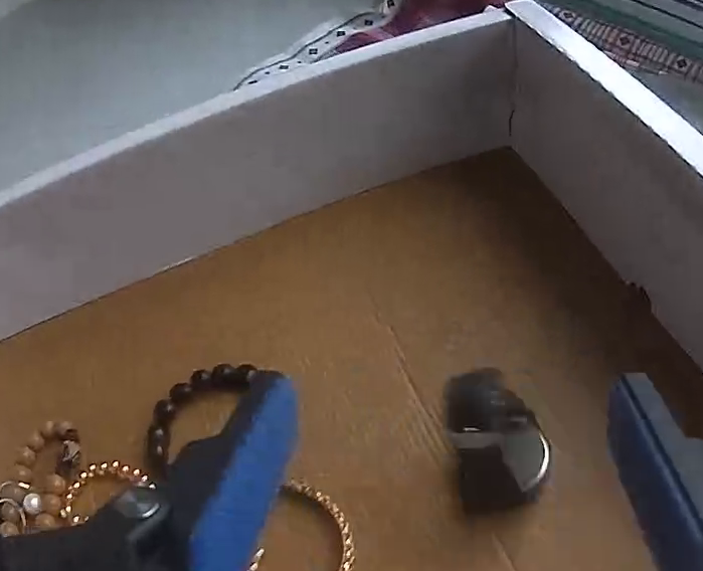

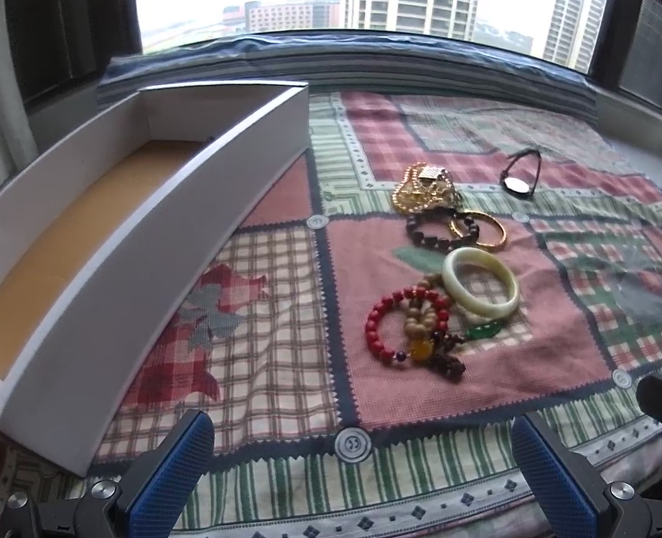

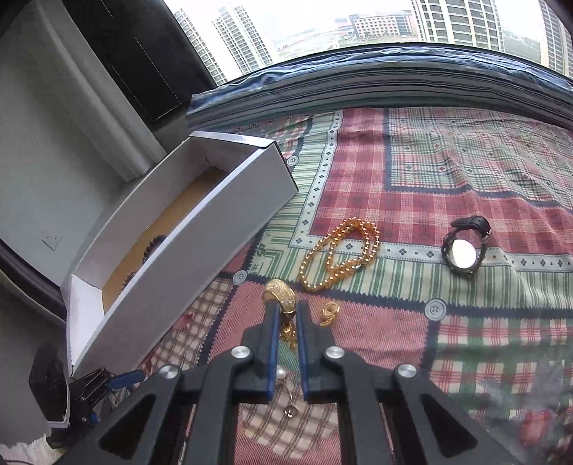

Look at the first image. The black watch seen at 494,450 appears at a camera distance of 23.6 cm.
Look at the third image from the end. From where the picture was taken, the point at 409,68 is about 32.2 cm away.
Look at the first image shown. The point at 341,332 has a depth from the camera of 32.3 cm.
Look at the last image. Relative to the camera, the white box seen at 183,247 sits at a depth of 27.5 cm.
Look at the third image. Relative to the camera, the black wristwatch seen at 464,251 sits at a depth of 20.3 cm.
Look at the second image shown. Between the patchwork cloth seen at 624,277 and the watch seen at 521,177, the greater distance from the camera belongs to the watch.
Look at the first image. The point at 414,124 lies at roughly 35.3 cm from the camera.
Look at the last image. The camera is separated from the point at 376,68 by 38.5 cm.
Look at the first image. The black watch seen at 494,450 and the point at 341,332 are 11.4 cm apart.
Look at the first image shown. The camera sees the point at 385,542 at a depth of 25.2 cm.
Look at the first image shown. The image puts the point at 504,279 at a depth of 32.5 cm.
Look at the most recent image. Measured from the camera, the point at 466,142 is 29.1 cm away.
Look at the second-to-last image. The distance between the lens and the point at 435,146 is 52.3 cm.
